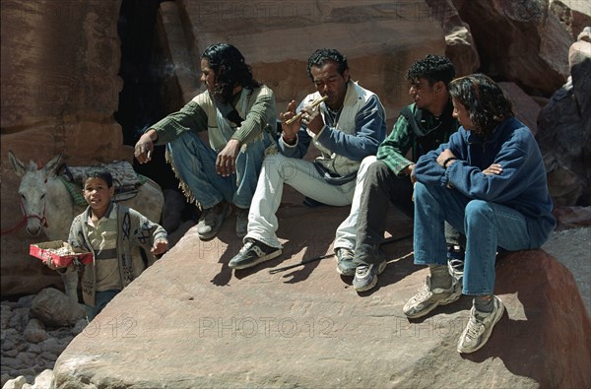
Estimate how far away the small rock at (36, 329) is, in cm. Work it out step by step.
Edge pixels: (29, 319), (43, 341)
Physical size ≈ 22.6 cm
Size in the image = √((43 - 29)² + (341 - 319)²) = 26 px
Focal length ≈ 970 px
Depth = focal length × physical size / size in the image = 970 × 22.6 / 26 = 843.2 cm
